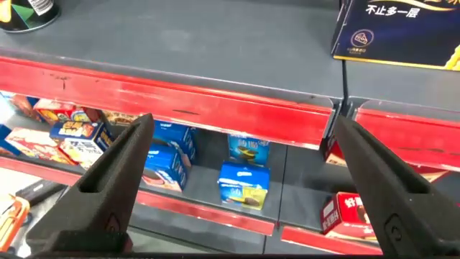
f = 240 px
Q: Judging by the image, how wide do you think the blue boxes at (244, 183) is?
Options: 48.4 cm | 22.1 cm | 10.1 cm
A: 10.1 cm
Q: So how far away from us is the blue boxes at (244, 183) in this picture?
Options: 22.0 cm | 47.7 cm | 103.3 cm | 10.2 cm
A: 47.7 cm
